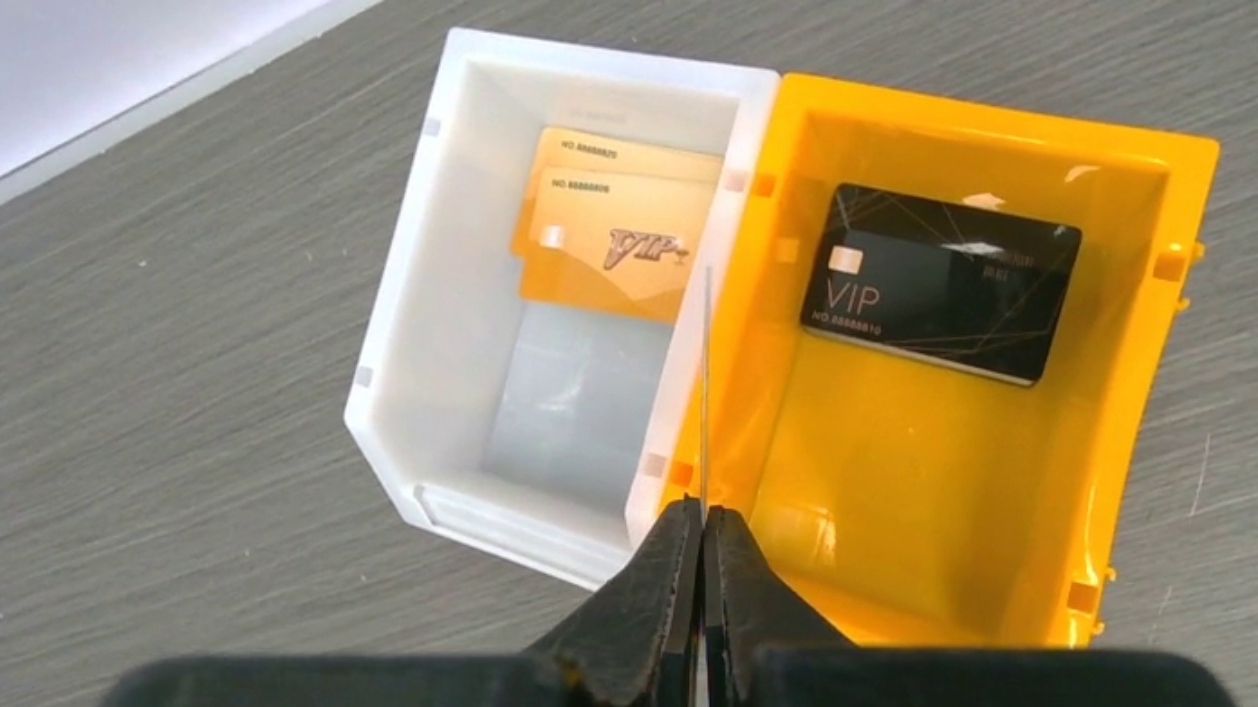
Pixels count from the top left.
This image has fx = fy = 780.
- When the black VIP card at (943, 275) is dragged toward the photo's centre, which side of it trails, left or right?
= right
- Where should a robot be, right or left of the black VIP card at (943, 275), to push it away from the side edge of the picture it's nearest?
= right
